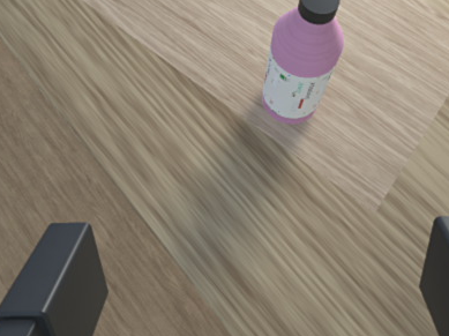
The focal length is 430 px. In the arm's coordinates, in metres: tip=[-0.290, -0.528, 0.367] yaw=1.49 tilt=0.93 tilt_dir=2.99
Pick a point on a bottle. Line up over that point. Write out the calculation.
Bottle: pixel (303, 55)
Spot straight below the gripper: (233, 300)
Offset right in the picture ~ 0.052 m
Offset up in the picture ~ 0.175 m
Picture right, in the arm's axes = (cos(yaw), sin(yaw)) = (cos(1.49), sin(1.49)) = (0.081, 0.997)
Picture up, in the arm's axes = (-sin(yaw), cos(yaw)) = (-0.997, 0.081)
Move = offset right * picture right + offset up * picture up = 0.052 * (0.081, 0.997) + 0.175 * (-0.997, 0.081) = (-0.170, 0.066) m
New position = tip + move = (-0.290, -0.528) + (-0.170, 0.066) = (-0.460, -0.462) m
Length of the move = sqrt((-0.170)**2 + 0.066**2) = 0.182 m
Lined up already (within 0.02 m)? 0.182 >= 0.02, so no
